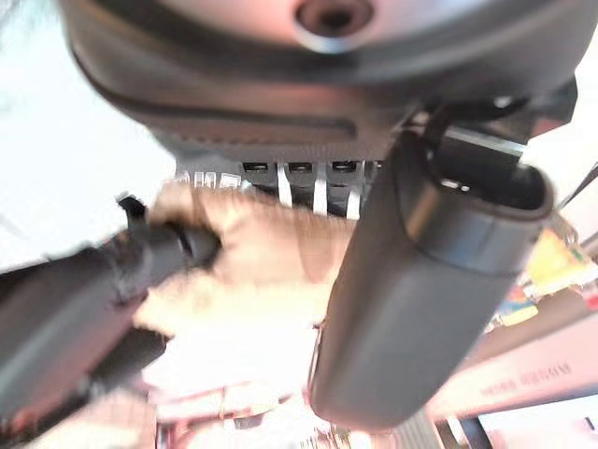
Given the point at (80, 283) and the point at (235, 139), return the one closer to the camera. The point at (235, 139)
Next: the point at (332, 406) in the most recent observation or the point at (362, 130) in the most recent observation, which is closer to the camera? The point at (362, 130) in the most recent observation
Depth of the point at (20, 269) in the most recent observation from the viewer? 4.8 inches
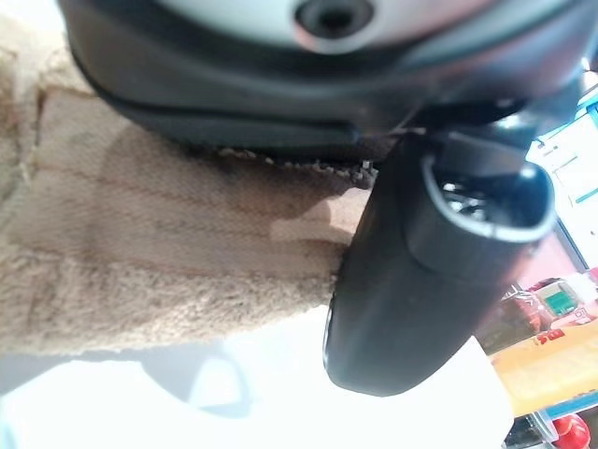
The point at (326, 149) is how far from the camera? 3.0 inches
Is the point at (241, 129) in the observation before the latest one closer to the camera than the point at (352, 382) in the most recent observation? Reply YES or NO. YES
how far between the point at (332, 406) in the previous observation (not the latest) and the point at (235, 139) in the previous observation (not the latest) 3.5 inches
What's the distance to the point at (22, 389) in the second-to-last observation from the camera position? 4.3 inches
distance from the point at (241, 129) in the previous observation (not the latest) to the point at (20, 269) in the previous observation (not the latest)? 5.1 inches
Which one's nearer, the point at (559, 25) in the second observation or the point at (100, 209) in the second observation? The point at (559, 25) in the second observation
